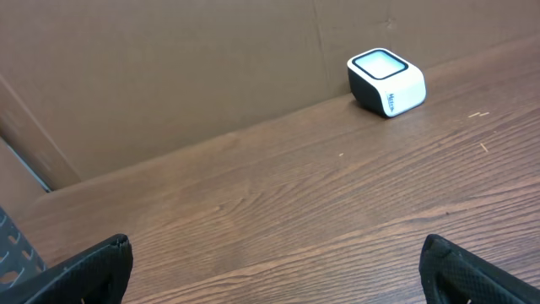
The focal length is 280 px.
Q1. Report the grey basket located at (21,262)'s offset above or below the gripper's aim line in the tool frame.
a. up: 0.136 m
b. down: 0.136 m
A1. b. down: 0.136 m

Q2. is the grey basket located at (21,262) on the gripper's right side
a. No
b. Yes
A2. a. No

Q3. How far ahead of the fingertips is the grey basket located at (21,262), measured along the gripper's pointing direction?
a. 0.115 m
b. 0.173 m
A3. a. 0.115 m

